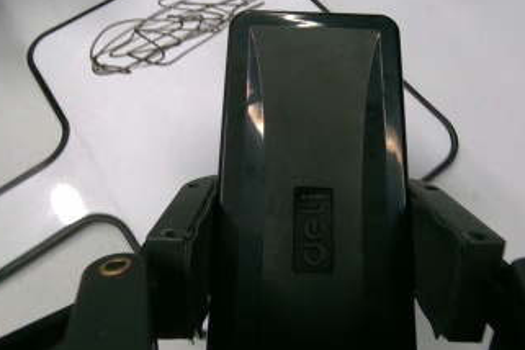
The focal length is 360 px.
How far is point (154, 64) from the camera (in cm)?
20.3
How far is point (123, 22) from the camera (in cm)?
21.6
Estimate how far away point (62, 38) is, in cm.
21.4
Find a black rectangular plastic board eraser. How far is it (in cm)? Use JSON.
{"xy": [313, 252], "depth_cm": 7.6}
